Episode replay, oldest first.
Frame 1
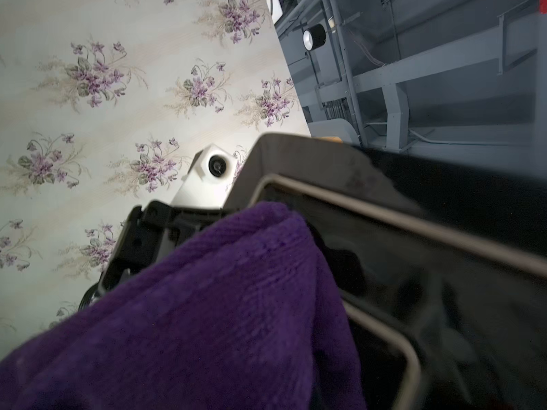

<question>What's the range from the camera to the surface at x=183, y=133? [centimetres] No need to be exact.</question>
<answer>60 cm.</answer>
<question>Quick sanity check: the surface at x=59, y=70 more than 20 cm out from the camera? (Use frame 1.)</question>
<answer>Yes.</answer>
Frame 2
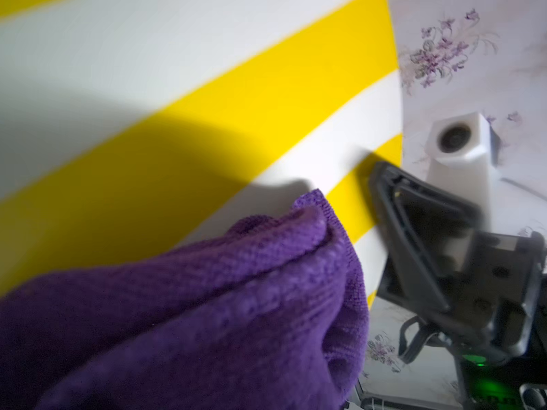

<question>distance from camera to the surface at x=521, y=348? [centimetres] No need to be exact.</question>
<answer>11 cm.</answer>
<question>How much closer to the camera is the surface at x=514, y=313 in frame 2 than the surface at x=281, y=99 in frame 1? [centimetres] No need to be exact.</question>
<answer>56 cm.</answer>
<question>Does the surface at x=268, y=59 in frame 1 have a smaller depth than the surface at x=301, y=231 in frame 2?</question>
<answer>No.</answer>
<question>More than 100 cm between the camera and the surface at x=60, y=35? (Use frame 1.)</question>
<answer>No.</answer>
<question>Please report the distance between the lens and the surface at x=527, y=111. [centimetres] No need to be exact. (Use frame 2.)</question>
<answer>45 cm.</answer>
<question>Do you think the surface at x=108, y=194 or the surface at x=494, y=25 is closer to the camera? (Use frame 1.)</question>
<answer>The surface at x=108, y=194.</answer>
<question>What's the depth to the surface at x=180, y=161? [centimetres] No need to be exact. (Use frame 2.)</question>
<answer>6 cm.</answer>
